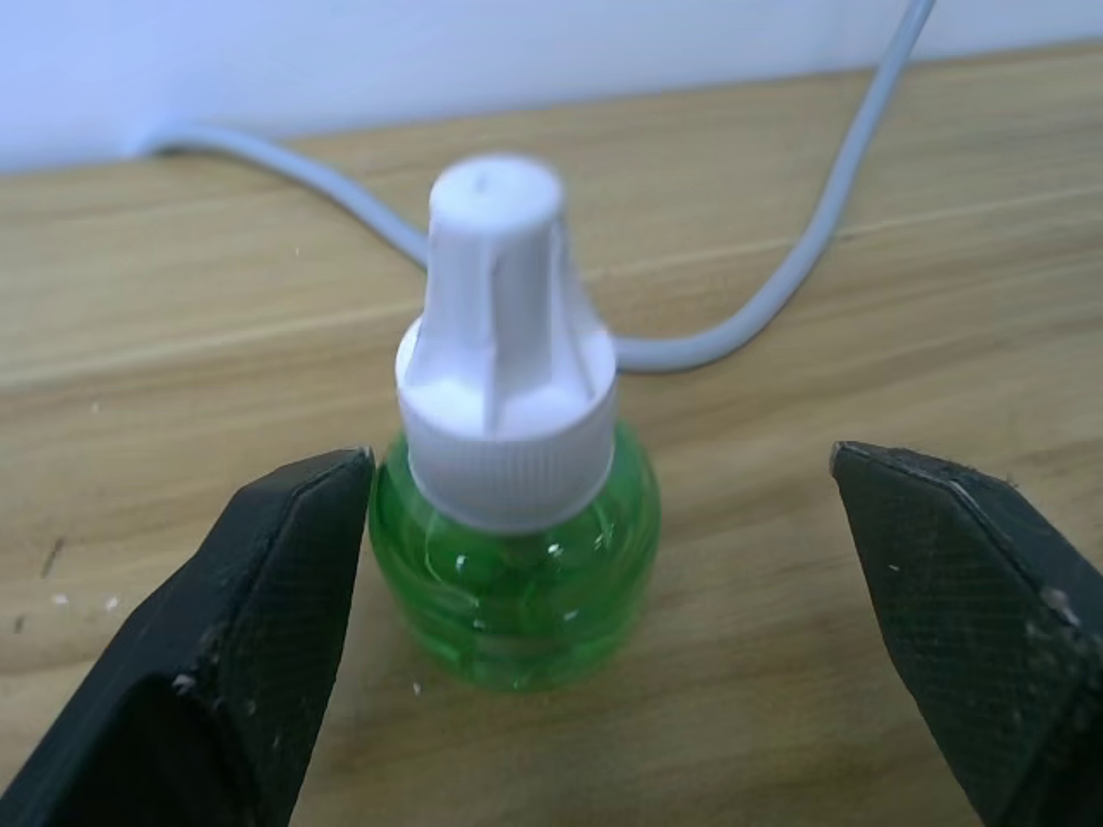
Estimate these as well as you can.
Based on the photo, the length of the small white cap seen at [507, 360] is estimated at 4 centimeters.
